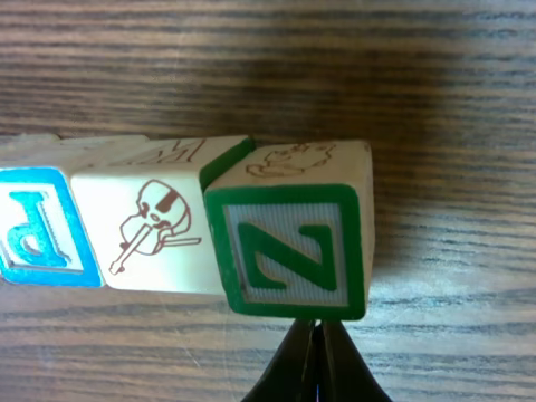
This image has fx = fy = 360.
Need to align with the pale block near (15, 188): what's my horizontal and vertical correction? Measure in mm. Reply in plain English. 66 mm left and 41 mm up to line up with the pale block near (15, 188).
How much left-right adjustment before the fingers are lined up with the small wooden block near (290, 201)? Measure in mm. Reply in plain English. About 4 mm left, I think.
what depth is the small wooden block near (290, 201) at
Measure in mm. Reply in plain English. Roughly 67 mm from the viewpoint.
